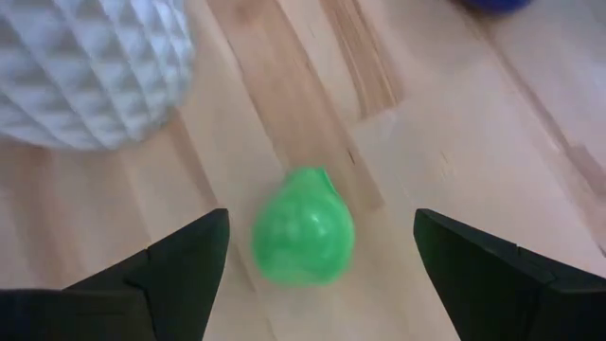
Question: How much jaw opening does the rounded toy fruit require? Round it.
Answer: 5 centimetres

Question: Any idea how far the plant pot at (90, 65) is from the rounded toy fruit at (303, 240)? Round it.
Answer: 11 centimetres

